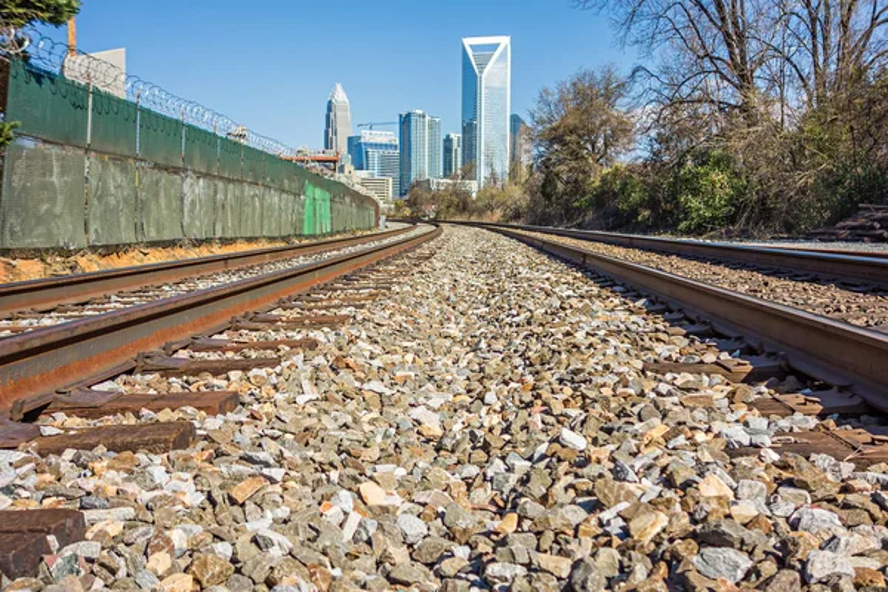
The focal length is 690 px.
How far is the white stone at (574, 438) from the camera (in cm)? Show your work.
Edges: (559, 433), (587, 446)
Actual size ~ 13.3 cm
Size in the image = sqrt((587 - 559)**2 + (446 - 433)**2) = 31 px
Depth = focal length * actual size / size in the image = 690 * 13.3 / 31 = 296.0 cm
